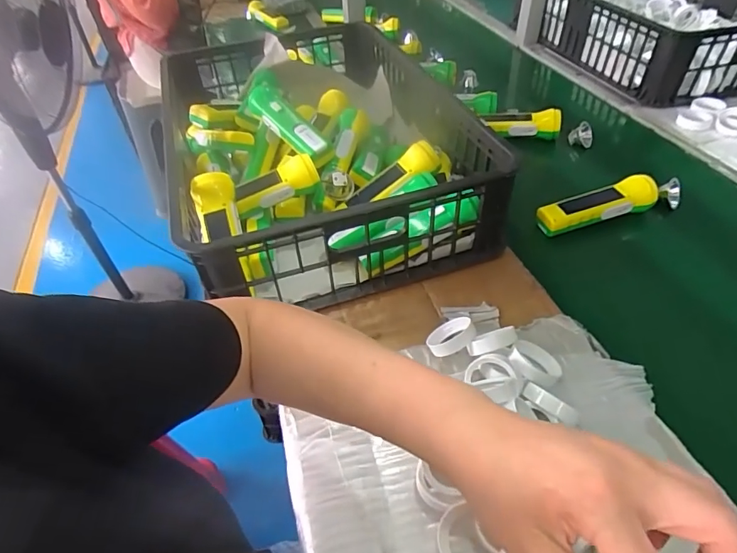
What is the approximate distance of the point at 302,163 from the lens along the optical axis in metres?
0.593

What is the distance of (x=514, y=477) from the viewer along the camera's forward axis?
0.222m

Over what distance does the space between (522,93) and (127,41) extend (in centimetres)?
134.0

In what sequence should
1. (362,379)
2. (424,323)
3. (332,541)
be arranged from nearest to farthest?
(362,379)
(332,541)
(424,323)

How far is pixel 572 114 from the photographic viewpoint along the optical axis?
3.452 feet

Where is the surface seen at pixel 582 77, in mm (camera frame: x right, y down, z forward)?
(469, -436, 1011)

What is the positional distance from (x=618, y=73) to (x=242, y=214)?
0.827 metres

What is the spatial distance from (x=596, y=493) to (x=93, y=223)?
1.522 meters

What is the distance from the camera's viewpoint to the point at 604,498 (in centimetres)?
19.9

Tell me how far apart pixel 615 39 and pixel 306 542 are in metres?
1.036

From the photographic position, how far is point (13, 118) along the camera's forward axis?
3.433 ft

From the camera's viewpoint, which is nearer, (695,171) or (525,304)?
(525,304)

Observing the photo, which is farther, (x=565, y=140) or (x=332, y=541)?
(x=565, y=140)

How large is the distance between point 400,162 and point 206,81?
528 mm

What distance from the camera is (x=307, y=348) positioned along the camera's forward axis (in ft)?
1.069

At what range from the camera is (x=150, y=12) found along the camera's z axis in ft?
4.697

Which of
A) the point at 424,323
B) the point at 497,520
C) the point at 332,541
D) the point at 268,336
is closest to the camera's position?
the point at 497,520

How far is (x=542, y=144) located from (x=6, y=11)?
1.065 m

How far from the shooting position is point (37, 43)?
93.7 cm

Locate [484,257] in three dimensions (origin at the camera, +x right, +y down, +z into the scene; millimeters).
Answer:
(156, -26, 619)

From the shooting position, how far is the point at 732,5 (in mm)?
1035

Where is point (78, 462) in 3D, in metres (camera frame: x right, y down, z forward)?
(-0.138, 0.088, 0.220)

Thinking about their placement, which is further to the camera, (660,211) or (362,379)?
(660,211)
